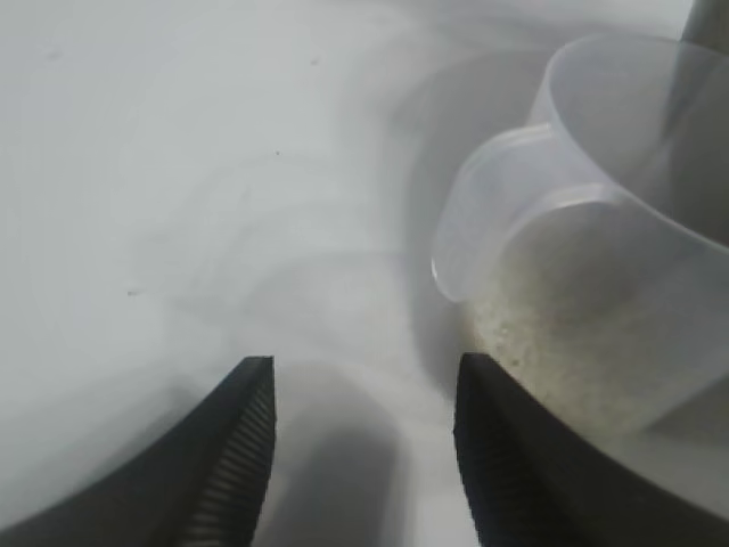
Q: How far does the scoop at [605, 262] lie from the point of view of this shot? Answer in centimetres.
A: 10.6cm
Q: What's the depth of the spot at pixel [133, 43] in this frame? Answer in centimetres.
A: 22.7cm
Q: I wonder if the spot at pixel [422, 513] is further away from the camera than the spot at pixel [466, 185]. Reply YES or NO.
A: YES
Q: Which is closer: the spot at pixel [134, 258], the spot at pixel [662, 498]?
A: The spot at pixel [662, 498]
